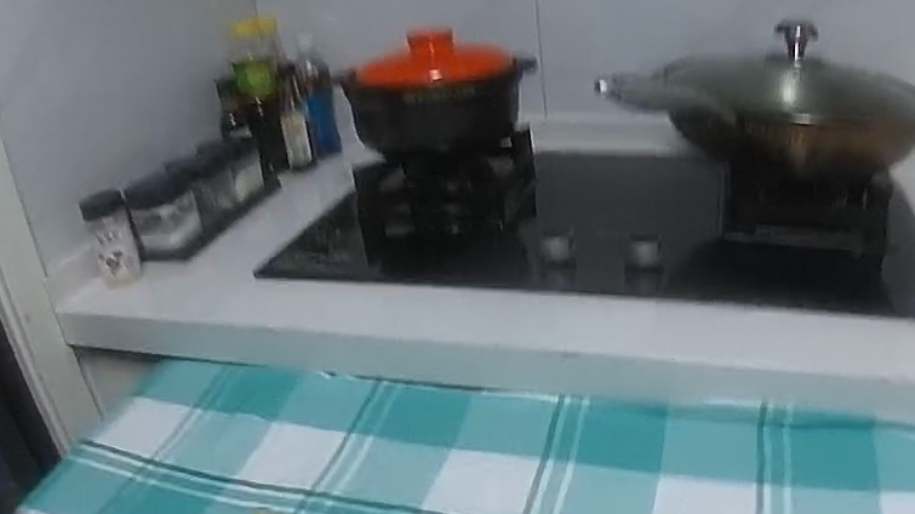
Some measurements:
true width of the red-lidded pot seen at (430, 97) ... 20 cm.
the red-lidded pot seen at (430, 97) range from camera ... 78 cm.
